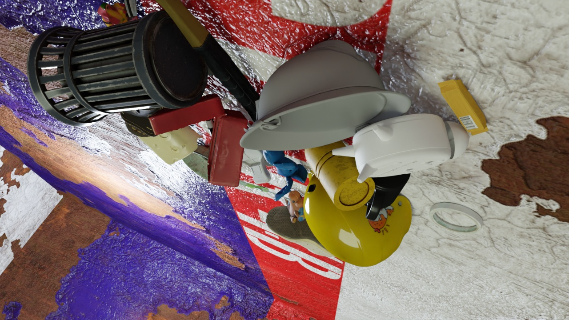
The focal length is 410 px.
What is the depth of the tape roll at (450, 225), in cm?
76.0
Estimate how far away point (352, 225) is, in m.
0.779
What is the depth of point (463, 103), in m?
0.507
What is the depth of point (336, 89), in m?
0.500
